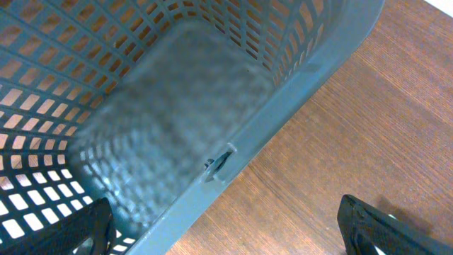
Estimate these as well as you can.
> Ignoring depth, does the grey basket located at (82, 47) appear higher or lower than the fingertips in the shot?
higher
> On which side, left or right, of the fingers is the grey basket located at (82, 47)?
left
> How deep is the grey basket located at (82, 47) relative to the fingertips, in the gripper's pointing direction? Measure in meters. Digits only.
0.249
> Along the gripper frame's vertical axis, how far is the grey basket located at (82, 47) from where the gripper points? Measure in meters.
up 0.036
